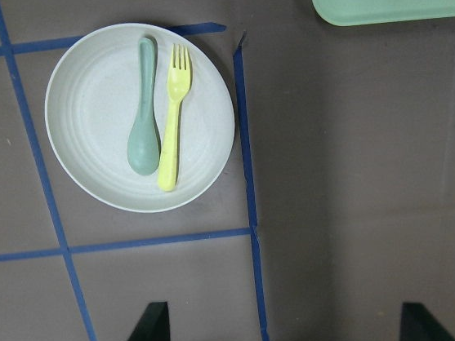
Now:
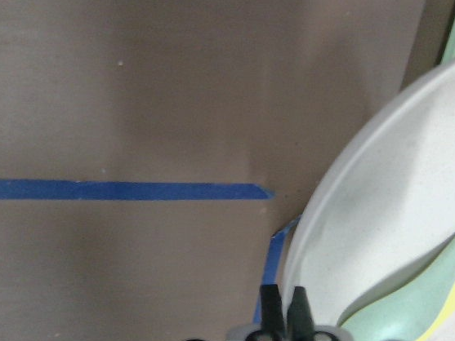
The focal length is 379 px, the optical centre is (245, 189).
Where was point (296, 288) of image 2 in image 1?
on the gripper
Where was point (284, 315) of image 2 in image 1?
on the gripper
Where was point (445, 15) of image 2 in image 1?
out of view
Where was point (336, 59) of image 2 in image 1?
out of view
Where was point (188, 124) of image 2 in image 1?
[164, 3]
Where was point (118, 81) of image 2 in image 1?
out of view
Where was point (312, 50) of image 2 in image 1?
out of view
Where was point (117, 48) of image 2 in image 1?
out of view
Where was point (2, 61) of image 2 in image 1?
out of view
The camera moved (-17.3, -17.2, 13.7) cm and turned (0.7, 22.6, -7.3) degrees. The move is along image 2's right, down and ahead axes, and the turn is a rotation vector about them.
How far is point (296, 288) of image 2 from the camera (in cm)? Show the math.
Match in image 1: it moves with the camera, so can't triangulate
Depth by eye ≈ 15.5 cm
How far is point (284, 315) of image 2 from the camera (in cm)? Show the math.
Match in image 1: it moves with the camera, so can't triangulate
Depth by eye ≈ 14.1 cm
